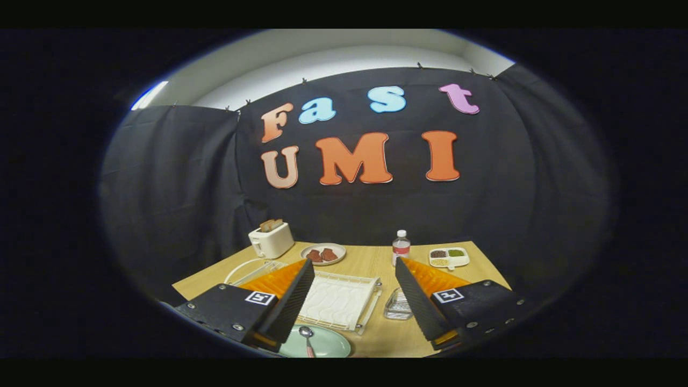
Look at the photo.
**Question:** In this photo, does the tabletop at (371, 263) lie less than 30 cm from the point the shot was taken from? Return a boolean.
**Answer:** False

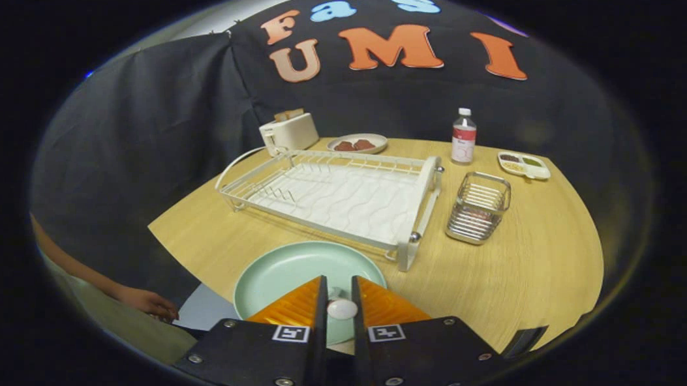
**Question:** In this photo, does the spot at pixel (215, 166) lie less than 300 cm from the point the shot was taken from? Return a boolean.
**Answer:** True

